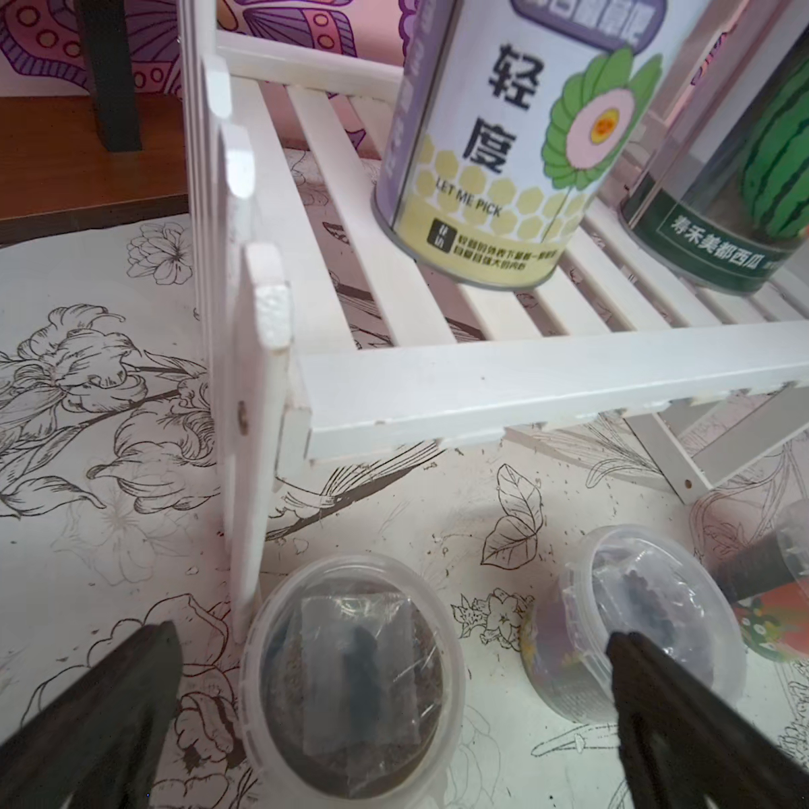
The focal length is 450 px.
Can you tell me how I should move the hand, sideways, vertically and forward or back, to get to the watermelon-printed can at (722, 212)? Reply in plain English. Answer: Go 0.130 m to the right, 0.068 m up and 0.129 m forward.
